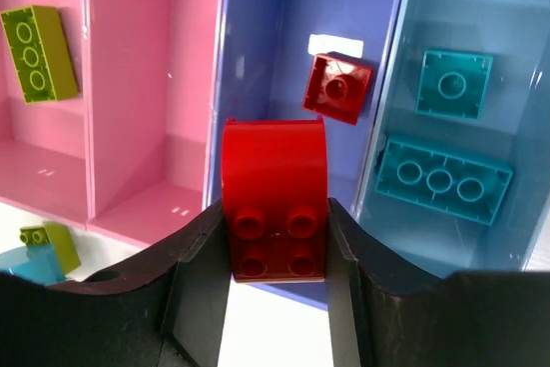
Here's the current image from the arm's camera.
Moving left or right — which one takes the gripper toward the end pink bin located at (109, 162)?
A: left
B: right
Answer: A
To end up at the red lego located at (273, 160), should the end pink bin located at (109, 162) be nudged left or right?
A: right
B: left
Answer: A
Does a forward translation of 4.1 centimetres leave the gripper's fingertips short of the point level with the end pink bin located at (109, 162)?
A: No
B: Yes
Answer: B
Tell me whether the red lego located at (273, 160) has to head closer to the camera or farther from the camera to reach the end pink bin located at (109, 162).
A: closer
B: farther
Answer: B
